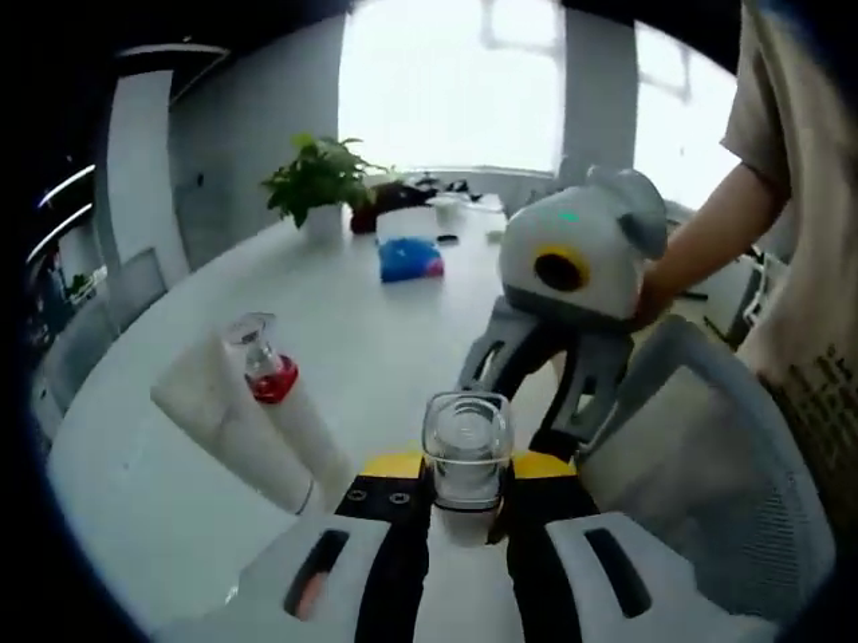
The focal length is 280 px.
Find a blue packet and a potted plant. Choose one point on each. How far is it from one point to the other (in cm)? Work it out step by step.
Blue packet: pixel (409, 257), depth: about 54.5 cm
Potted plant: pixel (311, 188), depth: about 65.7 cm
Offset across the image: about 41.2 cm
Depth offset = 65.7 - 54.5 = 11.2 cm
Distance = sqrt(offset across the image^2 + depth offset^2) = sqrt(41.2^2 + 11.2^2) = 42.7 cm
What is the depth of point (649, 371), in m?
0.216
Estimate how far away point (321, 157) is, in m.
0.660
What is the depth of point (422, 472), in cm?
9.2
